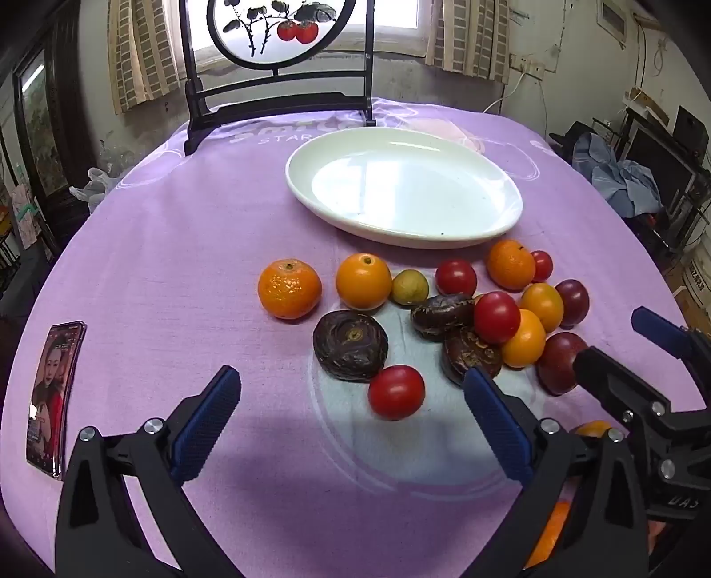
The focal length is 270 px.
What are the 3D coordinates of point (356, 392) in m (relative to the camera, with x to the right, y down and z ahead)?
(0.003, 0.059, 0.155)

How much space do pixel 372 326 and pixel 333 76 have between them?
18.39 inches

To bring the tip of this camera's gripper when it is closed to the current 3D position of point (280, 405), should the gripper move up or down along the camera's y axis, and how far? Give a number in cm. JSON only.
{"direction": "down", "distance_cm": 3.2}

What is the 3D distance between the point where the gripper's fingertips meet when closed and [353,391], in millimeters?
35

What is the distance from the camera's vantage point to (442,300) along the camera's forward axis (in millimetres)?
159

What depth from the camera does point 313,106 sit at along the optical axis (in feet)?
1.40

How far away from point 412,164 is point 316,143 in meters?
0.13

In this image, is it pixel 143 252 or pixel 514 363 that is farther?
pixel 143 252

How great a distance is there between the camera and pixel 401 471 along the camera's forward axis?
0.411 feet

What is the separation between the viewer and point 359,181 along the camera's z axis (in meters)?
0.29

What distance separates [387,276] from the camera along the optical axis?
178mm

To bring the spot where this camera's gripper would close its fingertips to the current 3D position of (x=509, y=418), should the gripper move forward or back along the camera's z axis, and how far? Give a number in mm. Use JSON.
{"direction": "back", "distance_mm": 60}

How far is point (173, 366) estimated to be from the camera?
0.16 metres

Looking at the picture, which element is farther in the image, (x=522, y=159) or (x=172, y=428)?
(x=522, y=159)

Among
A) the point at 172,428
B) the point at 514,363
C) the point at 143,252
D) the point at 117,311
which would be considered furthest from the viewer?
the point at 143,252

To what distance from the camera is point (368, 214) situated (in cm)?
25.1

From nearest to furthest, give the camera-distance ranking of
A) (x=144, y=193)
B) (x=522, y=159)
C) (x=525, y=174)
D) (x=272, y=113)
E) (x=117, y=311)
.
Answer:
(x=117, y=311), (x=144, y=193), (x=525, y=174), (x=522, y=159), (x=272, y=113)

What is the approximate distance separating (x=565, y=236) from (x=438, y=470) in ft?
0.98

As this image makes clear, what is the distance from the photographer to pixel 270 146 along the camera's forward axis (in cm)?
36.3

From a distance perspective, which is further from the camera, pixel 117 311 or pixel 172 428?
pixel 117 311

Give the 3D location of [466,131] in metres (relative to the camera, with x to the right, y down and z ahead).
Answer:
(0.219, -0.308, 0.422)

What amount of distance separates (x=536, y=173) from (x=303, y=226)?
15.22 inches

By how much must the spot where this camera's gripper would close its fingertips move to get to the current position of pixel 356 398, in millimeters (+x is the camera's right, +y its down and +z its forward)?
(3, 27, 23)

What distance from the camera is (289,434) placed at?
138mm

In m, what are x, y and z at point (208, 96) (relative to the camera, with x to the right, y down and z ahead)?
(-0.281, -0.385, 0.377)

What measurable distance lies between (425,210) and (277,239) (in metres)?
0.15

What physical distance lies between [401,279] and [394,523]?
0.504 ft
